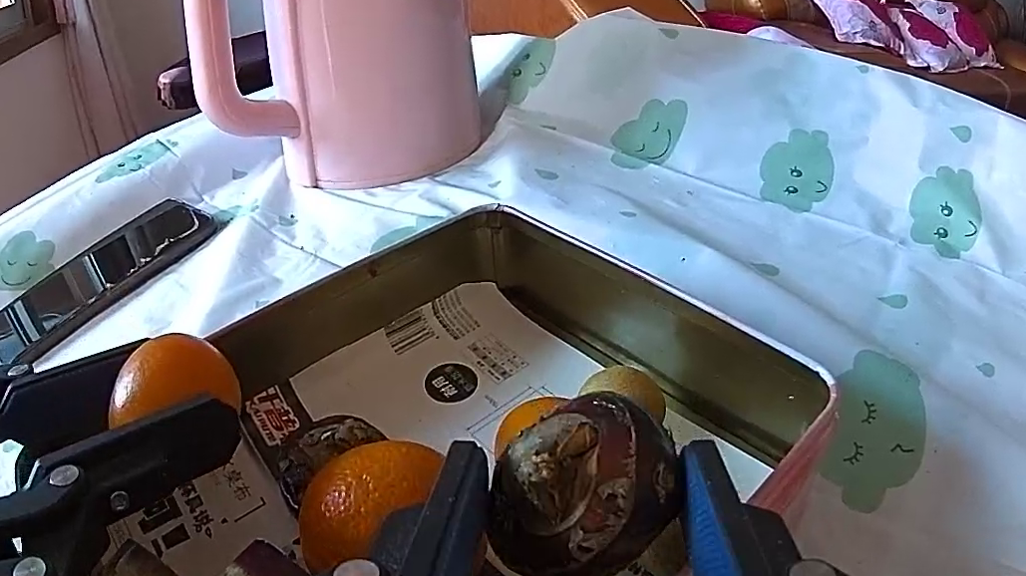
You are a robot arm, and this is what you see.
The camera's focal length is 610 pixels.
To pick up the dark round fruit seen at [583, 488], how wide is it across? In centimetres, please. About 4.0 cm.
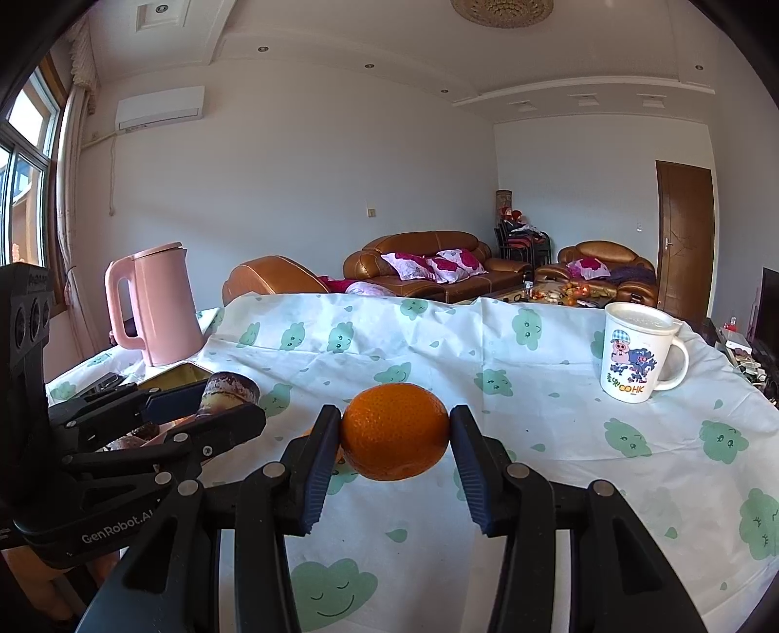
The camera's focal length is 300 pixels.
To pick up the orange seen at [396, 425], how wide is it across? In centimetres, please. About 4.2 cm.
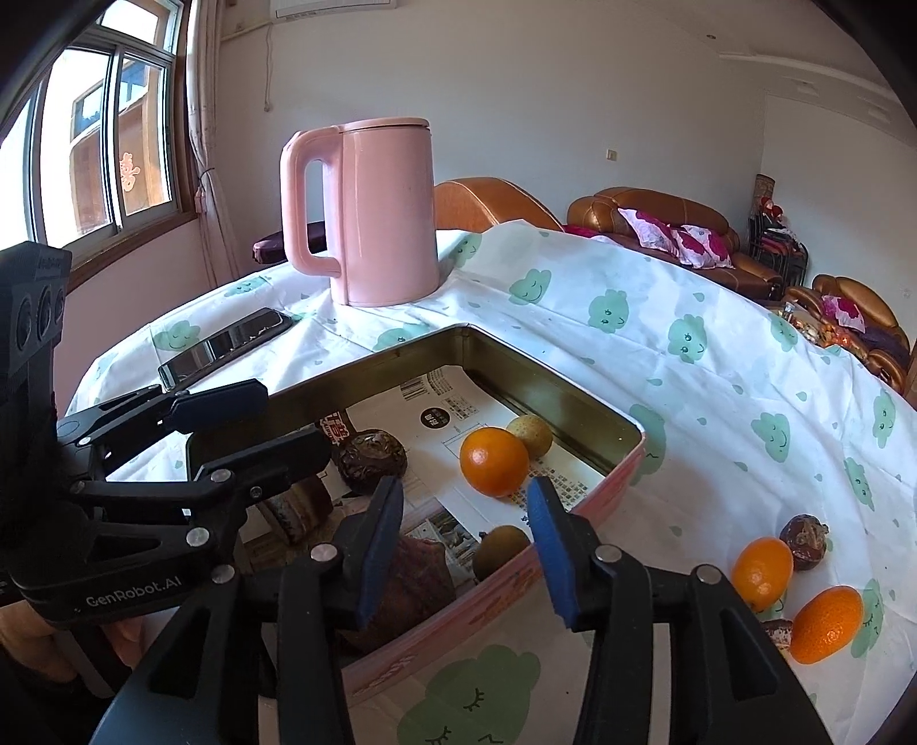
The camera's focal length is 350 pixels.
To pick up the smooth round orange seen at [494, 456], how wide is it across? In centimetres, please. About 3.4 cm.
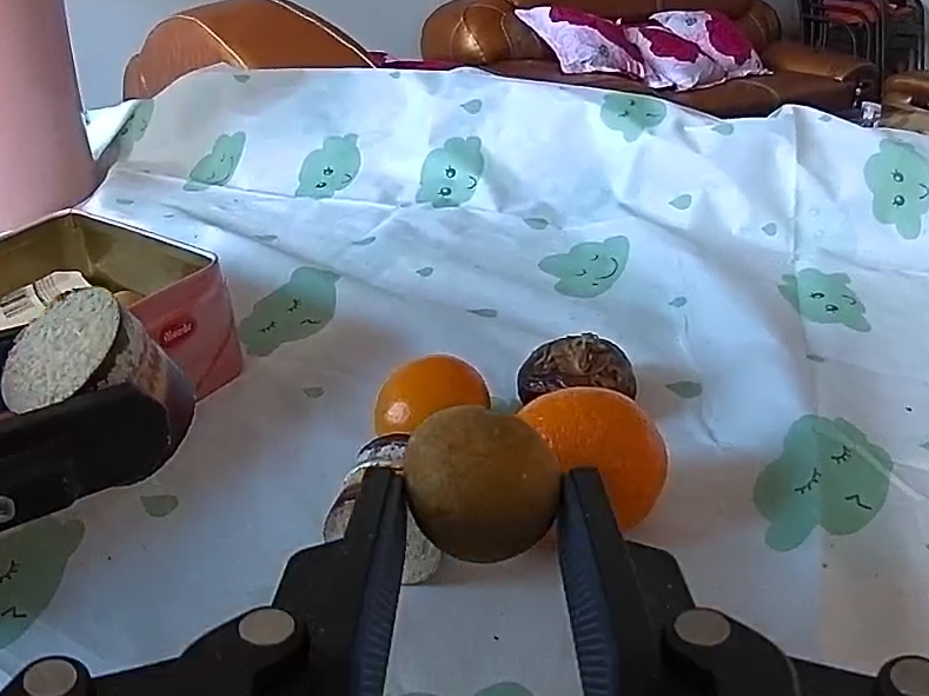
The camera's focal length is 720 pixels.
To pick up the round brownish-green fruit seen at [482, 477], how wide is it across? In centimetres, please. About 2.6 cm.
